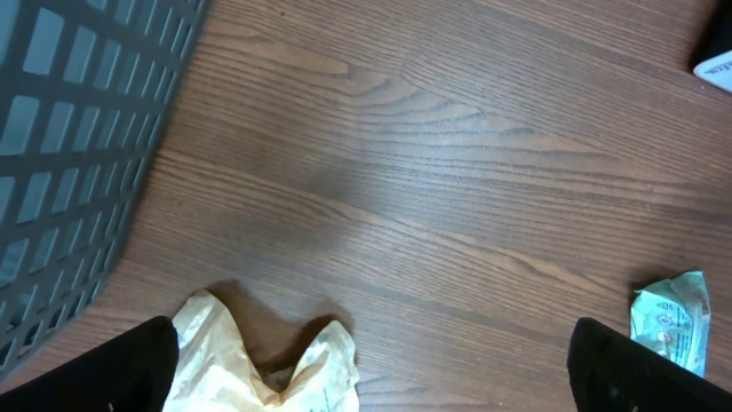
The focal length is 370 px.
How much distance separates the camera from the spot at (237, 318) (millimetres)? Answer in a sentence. The estimated depth of the spot at (237, 318) from the camera is 367 millimetres.
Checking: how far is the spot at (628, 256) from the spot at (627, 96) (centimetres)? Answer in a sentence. A string stretched from the spot at (628, 256) to the spot at (627, 96) would measure 16.1 centimetres.
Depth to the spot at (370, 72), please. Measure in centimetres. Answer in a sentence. The spot at (370, 72) sits 34.0 centimetres from the camera.
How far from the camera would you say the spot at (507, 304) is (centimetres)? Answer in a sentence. The camera is separated from the spot at (507, 304) by 38.0 centimetres.
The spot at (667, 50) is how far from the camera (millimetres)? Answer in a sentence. The z-distance from the camera to the spot at (667, 50) is 352 millimetres.
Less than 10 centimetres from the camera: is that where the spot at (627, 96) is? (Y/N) N
